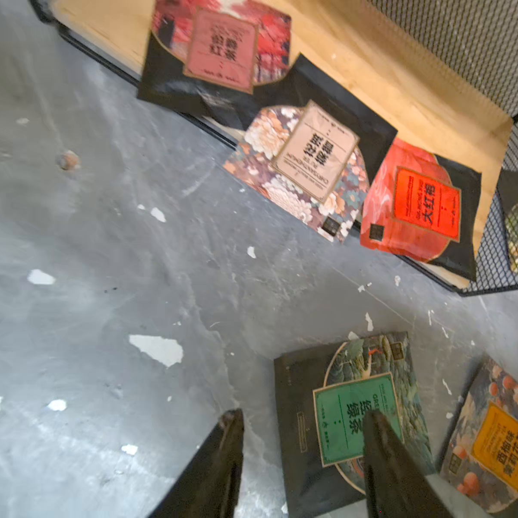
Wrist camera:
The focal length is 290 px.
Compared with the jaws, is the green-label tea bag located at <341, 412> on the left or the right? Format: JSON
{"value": "right"}
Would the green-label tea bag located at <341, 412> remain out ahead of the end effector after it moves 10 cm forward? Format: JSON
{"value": false}
